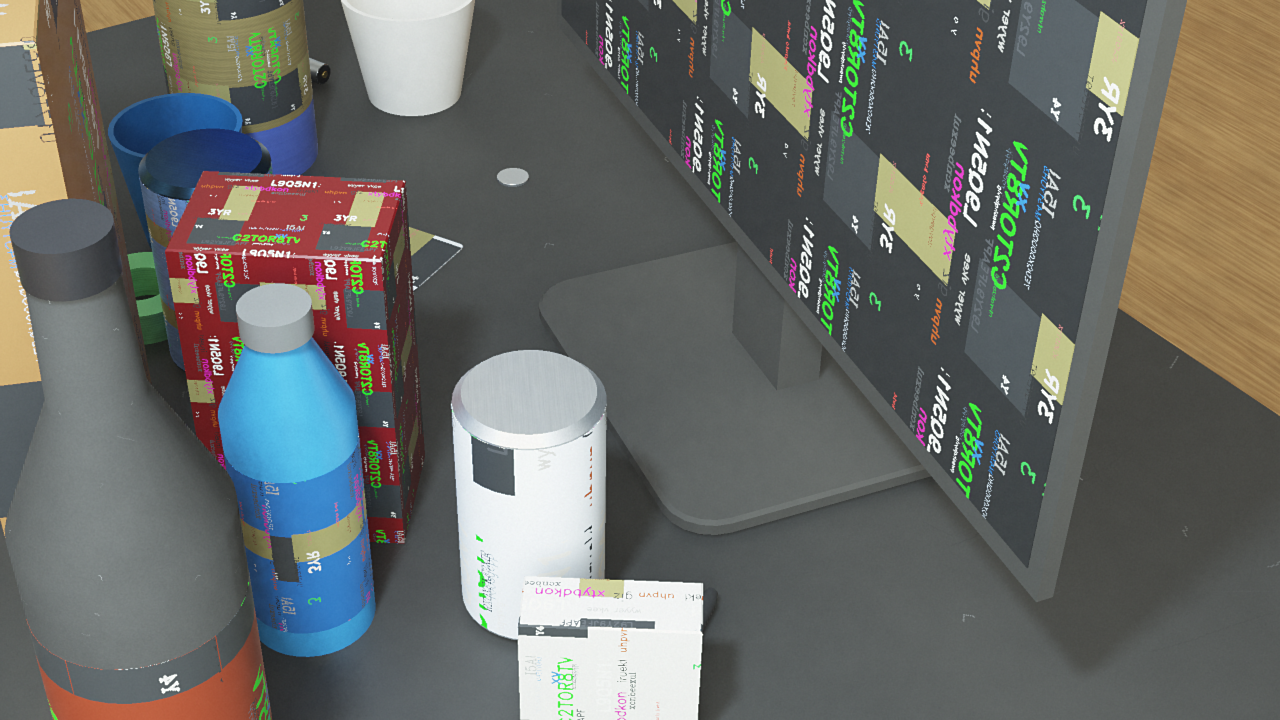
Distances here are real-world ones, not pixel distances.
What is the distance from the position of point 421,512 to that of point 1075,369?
1.165 ft

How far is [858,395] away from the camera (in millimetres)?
944

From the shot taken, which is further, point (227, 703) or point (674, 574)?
point (674, 574)

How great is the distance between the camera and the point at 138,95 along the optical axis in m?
1.201

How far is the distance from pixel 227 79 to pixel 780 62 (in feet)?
1.277

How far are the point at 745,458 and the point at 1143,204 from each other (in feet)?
5.545

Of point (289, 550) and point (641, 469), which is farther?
point (641, 469)

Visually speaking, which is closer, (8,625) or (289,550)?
(289,550)

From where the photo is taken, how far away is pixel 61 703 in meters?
0.617

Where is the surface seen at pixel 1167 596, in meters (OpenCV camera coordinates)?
(0.249, 0.111, 0.844)

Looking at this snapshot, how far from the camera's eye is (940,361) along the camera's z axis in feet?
2.462

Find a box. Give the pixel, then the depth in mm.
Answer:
(609, 649), 732 mm

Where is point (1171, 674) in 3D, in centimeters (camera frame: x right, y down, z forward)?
(23.9, 14.1, 80.5)

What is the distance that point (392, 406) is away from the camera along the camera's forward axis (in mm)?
809

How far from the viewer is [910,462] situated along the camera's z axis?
2.958ft

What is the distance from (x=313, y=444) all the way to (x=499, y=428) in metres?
0.076

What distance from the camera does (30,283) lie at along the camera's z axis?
531mm

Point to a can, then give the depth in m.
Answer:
[527, 479], 0.748 m

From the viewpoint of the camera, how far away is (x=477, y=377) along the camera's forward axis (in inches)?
30.25
